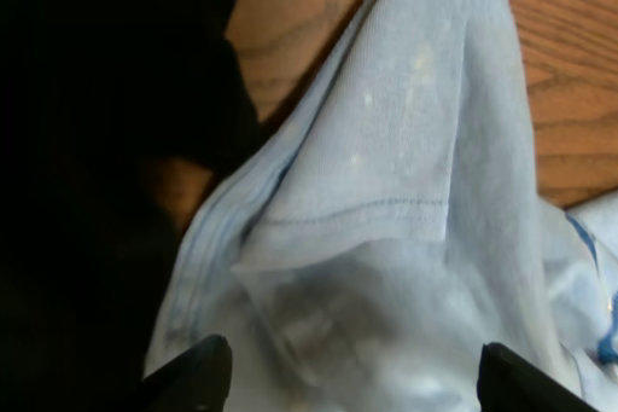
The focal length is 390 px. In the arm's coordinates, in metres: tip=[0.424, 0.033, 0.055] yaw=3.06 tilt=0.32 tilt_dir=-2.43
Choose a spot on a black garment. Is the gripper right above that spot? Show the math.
Black garment: pixel (108, 91)
Going straight down, the gripper lands at: (323, 280)
Error right in the picture ≈ -0.058 m
Error up in the picture ≈ 0.063 m
Picture right, in the arm's axes = (cos(yaw), sin(yaw)) = (cos(3.06), sin(3.06)) = (-0.997, 0.082)
Picture up, in the arm's axes = (-sin(yaw), cos(yaw)) = (-0.082, -0.997)
Move = error right × picture right + error up × picture up = -0.058 × (-0.997, 0.082) + 0.063 × (-0.082, -0.997) = (0.053, -0.068) m
New position = tip + move = (0.424, 0.033) + (0.053, -0.068) = (0.477, -0.035) m
Distance to move = √(0.053² + (-0.068)²) = 0.086 m
Lined up (within 0.02 m)? 0.086 ≥ 0.02, so no
